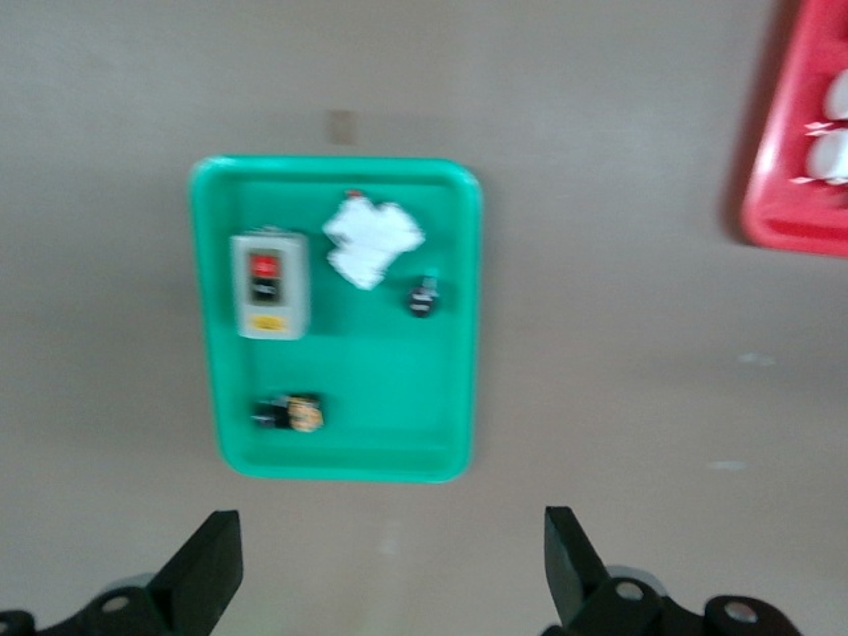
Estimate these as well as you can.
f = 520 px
lateral correction for the yellow label at (266, 323)	left
the yellow label at (266, 323) height off gripper centerline, wrist view	up: 34 mm
forward end effector travel left to the yellow label at (266, 323)	319 mm
